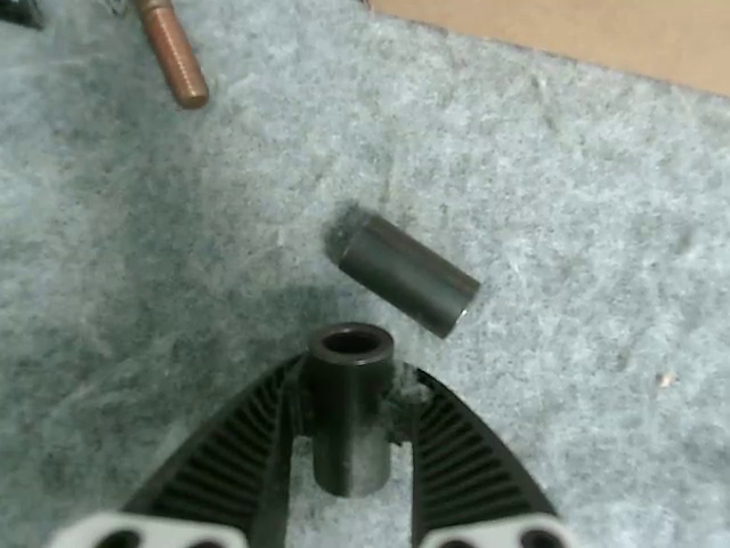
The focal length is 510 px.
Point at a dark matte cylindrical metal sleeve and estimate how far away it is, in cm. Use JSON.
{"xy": [396, 267], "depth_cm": 12.5}
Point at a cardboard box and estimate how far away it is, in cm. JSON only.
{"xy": [673, 40], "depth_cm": 14.4}
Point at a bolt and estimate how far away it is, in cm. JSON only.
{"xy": [165, 34], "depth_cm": 14.4}
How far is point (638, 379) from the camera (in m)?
0.136
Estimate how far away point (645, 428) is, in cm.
13.3
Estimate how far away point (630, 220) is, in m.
0.147
